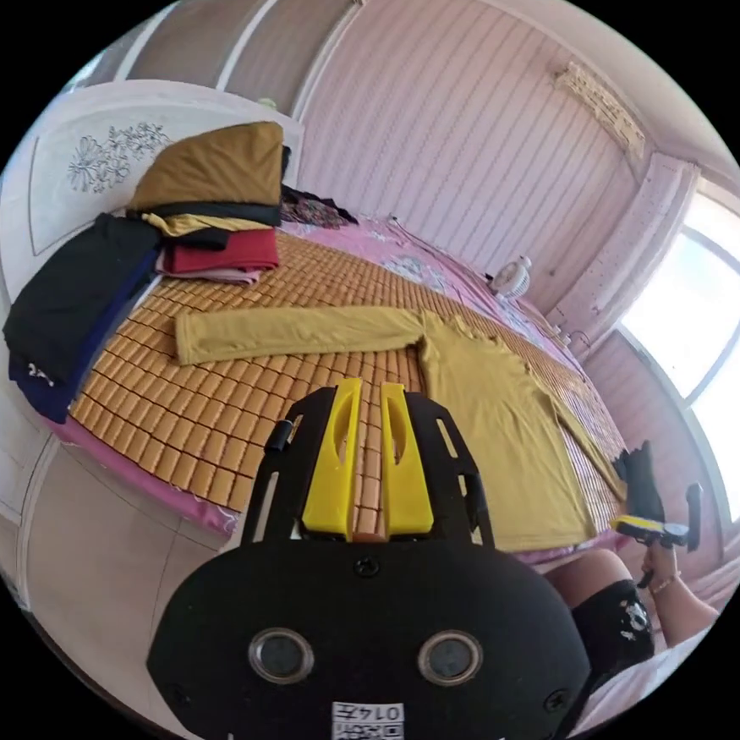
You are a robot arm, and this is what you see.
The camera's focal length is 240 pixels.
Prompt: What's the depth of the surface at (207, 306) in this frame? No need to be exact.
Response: 0.41 metres

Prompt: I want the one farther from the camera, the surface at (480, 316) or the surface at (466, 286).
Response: the surface at (466, 286)

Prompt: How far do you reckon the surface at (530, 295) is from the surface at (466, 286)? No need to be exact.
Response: 1.43 metres

